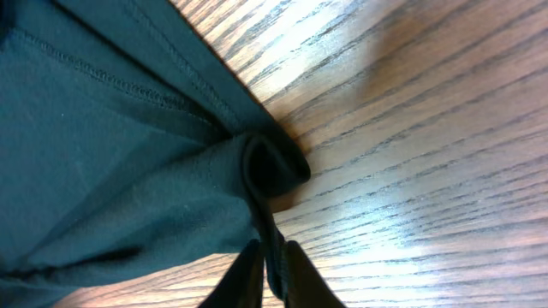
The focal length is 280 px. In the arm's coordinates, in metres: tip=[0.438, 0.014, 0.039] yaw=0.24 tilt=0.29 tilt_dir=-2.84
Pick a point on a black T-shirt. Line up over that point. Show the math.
Black T-shirt: at (265, 171)
Spot straight below the gripper: (297, 189)
Offset right in the picture ≈ -0.014 m
Offset up in the picture ≈ 0.009 m
Picture right, in the arm's axes = (cos(yaw), sin(yaw)) = (cos(0.24), sin(0.24)) = (0.971, 0.238)
Picture up, in the arm's axes = (-sin(yaw), cos(yaw)) = (-0.238, 0.971)
Move = offset right · picture right + offset up · picture up = -0.014 · (0.971, 0.238) + 0.009 · (-0.238, 0.971) = (-0.016, 0.005) m
New position = tip + move = (0.438, 0.014) + (-0.016, 0.005) = (0.422, 0.019) m
Length of the move = √((-0.016)² + 0.005²) = 0.017 m
Already lined up (within 0.02 m)? 0.017 < 0.02, so yes
